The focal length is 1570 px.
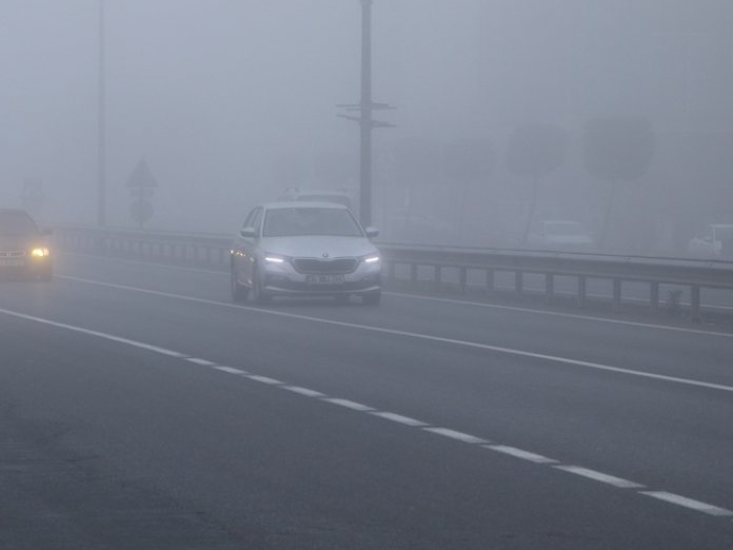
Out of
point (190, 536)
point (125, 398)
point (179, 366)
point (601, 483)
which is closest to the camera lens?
point (190, 536)

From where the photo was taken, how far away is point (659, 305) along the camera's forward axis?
1023 inches

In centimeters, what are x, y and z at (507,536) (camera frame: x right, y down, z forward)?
(70, 132, 797)

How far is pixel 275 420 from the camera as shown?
40.3 feet

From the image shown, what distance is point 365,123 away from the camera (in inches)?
1370

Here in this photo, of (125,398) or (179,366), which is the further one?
(179,366)

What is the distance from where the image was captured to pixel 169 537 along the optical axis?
25.6 feet

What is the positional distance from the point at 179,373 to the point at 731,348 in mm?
7586

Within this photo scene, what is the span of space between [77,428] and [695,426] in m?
4.74

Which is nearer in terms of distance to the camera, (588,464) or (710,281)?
(588,464)

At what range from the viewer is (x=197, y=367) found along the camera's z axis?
16441 millimetres

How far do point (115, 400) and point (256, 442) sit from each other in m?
2.77

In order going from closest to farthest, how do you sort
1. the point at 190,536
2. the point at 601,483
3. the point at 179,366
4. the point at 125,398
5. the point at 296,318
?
the point at 190,536, the point at 601,483, the point at 125,398, the point at 179,366, the point at 296,318

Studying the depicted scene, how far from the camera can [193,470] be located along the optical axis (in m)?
9.90

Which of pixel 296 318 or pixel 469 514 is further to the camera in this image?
pixel 296 318

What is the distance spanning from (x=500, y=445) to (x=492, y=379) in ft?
14.2

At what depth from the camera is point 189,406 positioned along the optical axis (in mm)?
13172

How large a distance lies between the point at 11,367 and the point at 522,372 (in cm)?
532

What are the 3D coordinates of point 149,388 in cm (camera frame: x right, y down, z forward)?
(-201, 105, 1448)

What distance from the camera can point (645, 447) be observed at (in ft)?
36.6

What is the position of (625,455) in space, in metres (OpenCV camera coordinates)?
(1.74, 1.22, 10.74)

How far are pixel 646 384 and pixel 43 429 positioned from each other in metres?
6.25

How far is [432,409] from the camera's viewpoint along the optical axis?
515 inches
